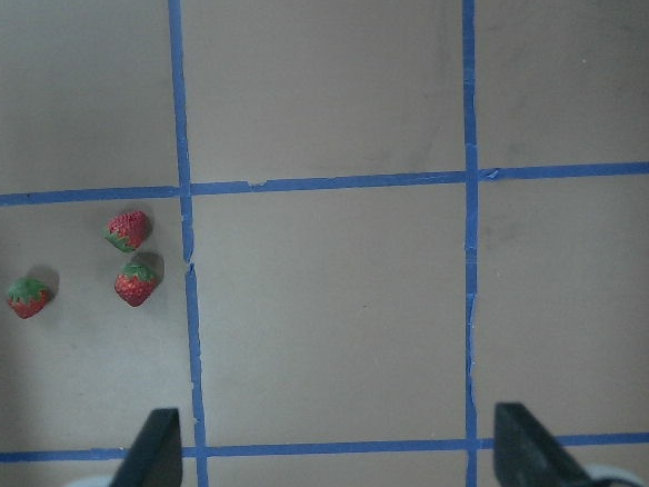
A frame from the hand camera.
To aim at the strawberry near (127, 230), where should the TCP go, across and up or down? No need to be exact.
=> Left: 151 mm and up: 32 mm.
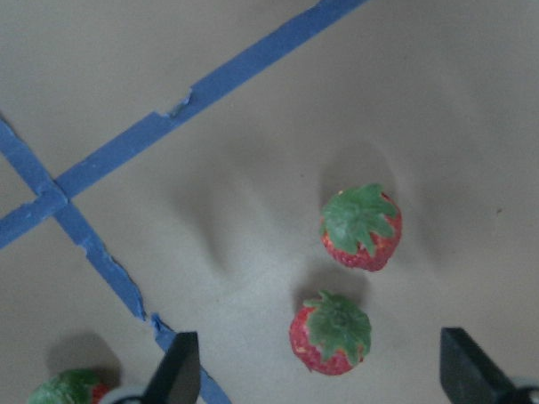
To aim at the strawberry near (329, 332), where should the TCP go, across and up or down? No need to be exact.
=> Right: 5 mm and up: 4 mm.
